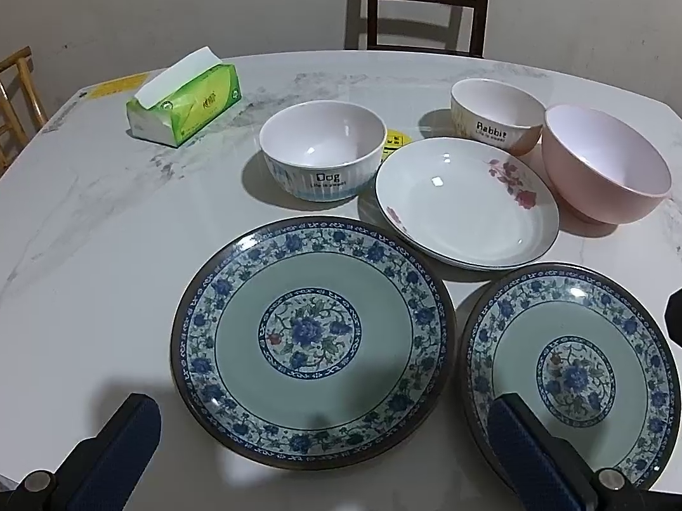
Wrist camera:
The green tissue pack sits toward which compass direction, east or west, if this photo was taken with the camera level and looking south?
Answer: east
Drag the green tissue pack horizontally toward the nearest side edge of the frame. Which of its sides is at the front, right or left?
Answer: left
Which side edge of the image is the large pink bowl at pixel (599, 180) not close to, left or right?
Answer: left
